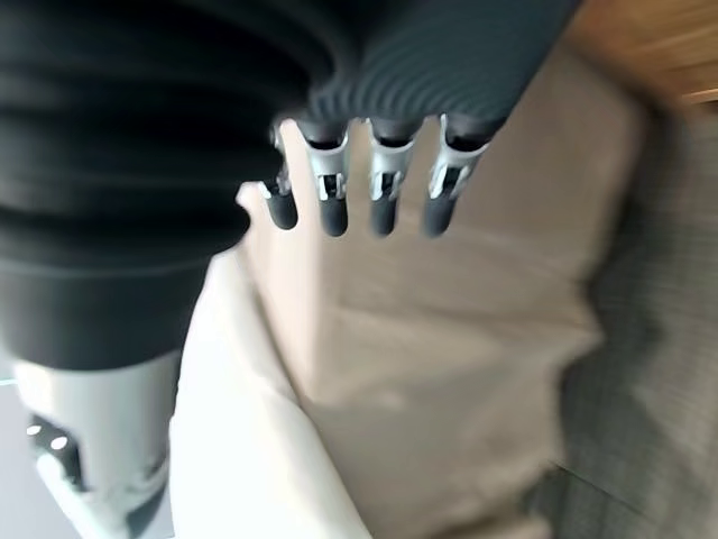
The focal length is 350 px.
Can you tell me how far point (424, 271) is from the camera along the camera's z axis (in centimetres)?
35.3

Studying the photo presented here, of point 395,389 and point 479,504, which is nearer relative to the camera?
point 395,389

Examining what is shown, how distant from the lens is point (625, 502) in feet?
1.78

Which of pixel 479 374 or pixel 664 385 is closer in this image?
pixel 479 374

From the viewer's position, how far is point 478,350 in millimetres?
383

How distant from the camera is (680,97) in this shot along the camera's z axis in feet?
1.38

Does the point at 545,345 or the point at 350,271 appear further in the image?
the point at 545,345

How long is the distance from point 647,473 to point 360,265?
56.1cm

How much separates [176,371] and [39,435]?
25 millimetres

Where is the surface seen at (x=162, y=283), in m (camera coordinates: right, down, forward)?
(-0.031, -0.001, 0.060)

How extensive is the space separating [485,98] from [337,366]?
27.9 cm

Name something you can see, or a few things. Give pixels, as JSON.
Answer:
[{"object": "beige bed skirt", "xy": [470, 371]}]

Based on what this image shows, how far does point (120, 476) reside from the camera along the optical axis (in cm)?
7.0

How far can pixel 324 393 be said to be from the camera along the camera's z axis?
326 mm

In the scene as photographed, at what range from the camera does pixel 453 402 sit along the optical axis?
380 millimetres

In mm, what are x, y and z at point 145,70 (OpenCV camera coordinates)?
(-24, -27, 44)

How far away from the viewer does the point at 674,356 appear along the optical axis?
1.640ft

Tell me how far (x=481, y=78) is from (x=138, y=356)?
0.277 feet
